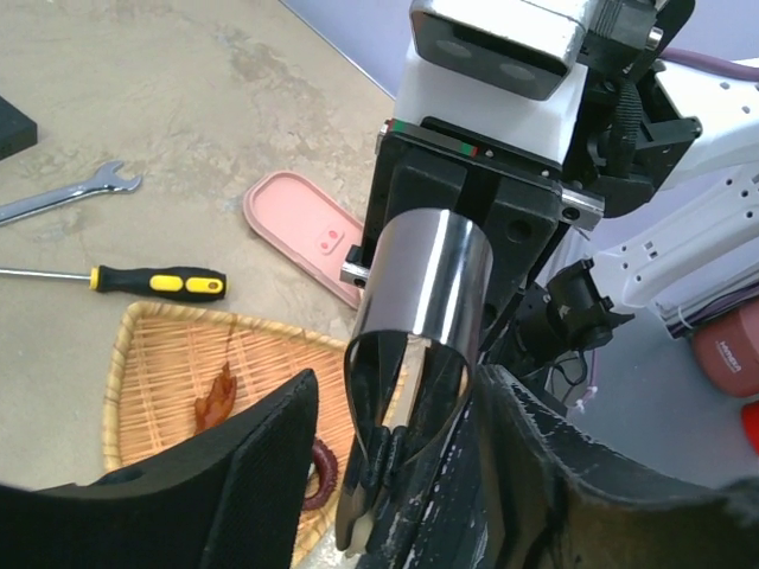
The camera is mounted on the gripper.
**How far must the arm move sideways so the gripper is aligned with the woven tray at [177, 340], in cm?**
left by 18.9

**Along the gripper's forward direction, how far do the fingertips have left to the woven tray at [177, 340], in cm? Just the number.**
15.2

